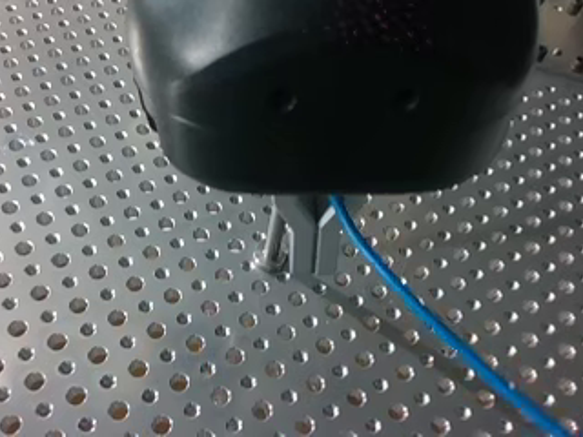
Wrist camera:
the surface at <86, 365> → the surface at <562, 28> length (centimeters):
43.0
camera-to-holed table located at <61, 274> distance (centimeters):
27.4
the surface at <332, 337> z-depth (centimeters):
27.6
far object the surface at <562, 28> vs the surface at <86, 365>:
surface at <562, 28>
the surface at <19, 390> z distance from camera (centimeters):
23.9
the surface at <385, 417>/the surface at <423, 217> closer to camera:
surface at <385, 417>
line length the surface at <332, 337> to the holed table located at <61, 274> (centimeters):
14.0
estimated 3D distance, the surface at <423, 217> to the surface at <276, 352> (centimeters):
12.3
